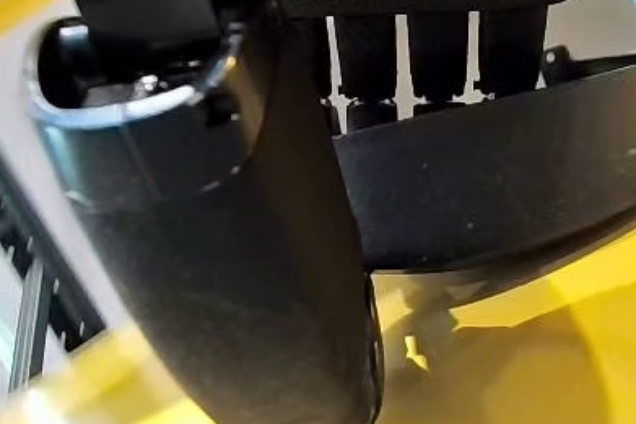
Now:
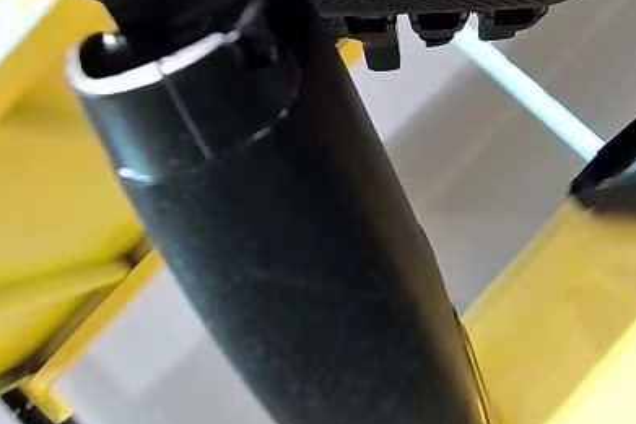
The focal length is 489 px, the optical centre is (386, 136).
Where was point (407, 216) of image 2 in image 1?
on the gripper
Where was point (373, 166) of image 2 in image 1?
on the gripper
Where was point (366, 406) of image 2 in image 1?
on the gripper
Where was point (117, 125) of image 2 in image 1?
moved
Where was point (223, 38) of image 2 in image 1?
moved
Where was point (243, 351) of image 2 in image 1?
on the gripper
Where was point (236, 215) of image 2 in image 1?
on the gripper
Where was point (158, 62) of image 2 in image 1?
moved
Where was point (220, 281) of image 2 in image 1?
on the gripper
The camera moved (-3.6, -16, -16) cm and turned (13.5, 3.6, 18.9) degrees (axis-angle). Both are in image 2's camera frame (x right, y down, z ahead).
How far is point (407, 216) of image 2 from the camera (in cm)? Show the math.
In image 1: it moves with the camera, so can't triangulate
Estimated depth ≈ 7.9 cm
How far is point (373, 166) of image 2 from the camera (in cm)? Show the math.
In image 1: it moves with the camera, so can't triangulate
Estimated depth ≈ 7.3 cm
